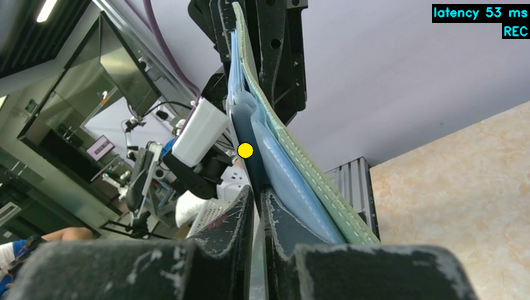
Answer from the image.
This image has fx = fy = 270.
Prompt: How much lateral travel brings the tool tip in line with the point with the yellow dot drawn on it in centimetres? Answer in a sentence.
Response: 0.5 centimetres to the left to line up with the point with the yellow dot drawn on it.

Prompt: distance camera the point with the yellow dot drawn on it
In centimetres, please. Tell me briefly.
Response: Approximately 12.0 centimetres.

